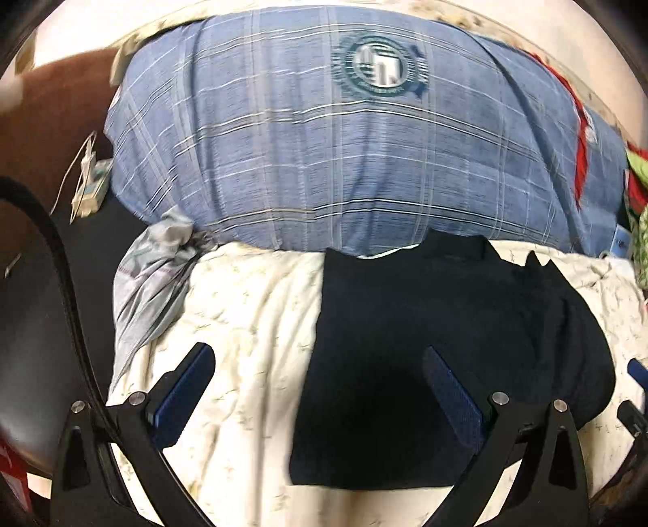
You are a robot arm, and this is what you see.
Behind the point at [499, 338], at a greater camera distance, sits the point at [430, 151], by 8.8 cm.
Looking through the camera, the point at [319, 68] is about 29.1 cm away.
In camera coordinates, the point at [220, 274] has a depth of 37.4 cm.
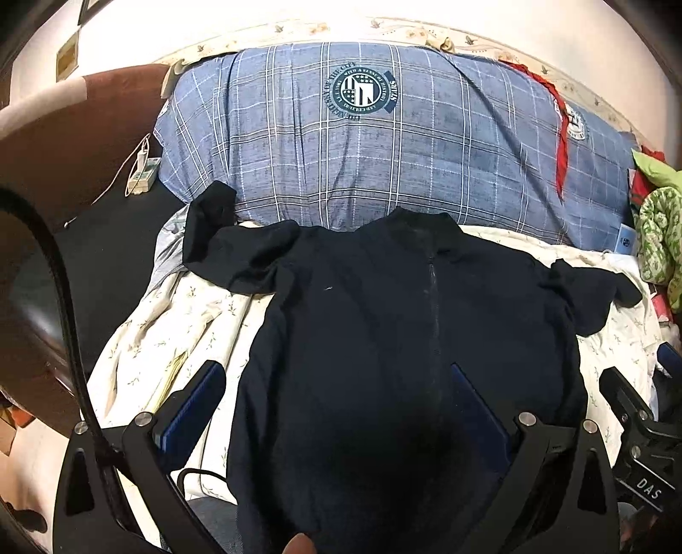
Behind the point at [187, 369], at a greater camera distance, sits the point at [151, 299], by 6.6 cm.
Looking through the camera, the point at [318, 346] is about 30.1 cm away.
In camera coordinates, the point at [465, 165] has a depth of 47.6 cm.
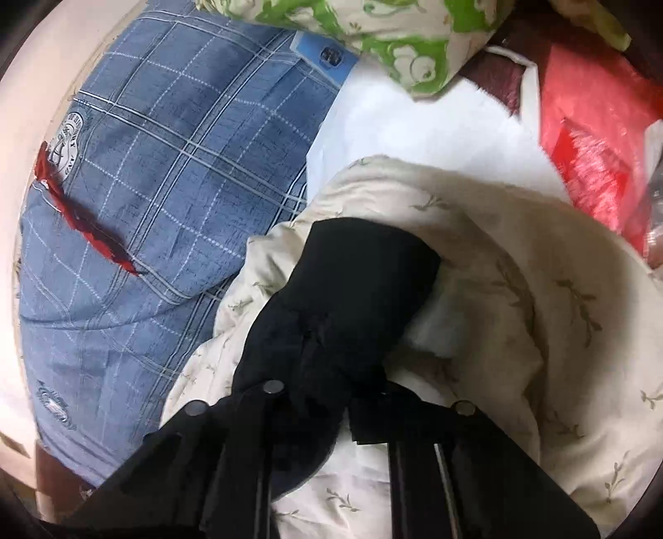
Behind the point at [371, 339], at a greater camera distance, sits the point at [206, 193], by 13.5 cm.
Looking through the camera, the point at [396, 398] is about 7.8 cm away.
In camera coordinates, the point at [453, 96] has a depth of 9.9 cm.
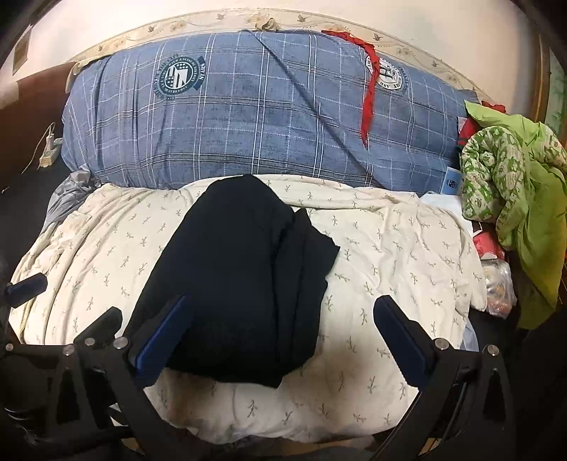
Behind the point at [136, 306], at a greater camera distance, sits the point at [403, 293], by 11.0 cm.
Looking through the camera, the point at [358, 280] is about 33.9 cm away.
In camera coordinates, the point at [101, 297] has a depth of 26.0 cm.
